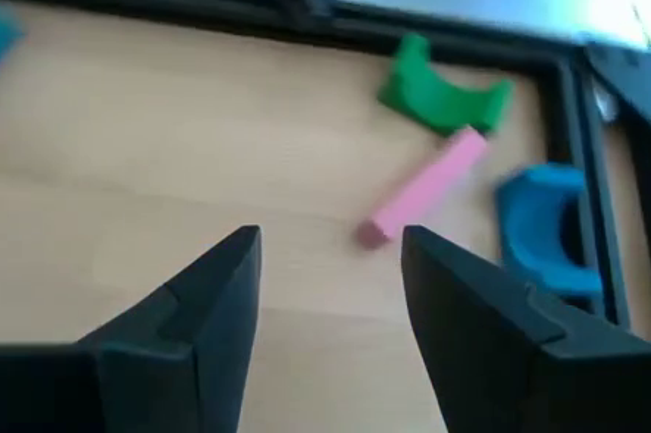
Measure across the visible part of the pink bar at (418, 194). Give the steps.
Real span ≈ 8.4 cm
Edges: (363, 247), (482, 135)
Span in pixels = √((482 − 363)² + (247 − 135)²) = 163 px
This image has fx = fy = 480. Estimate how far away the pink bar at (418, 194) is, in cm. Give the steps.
Distance = focal length × real span / span in pixels = 480 × 8.4 / 163 = 24.7 cm
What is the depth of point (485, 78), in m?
0.285
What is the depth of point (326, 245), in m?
0.240
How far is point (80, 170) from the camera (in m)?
0.238
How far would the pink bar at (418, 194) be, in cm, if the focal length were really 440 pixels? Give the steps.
Distance = focal length × real span / span in pixels = 440 × 8.4 / 163 = 22.7 cm
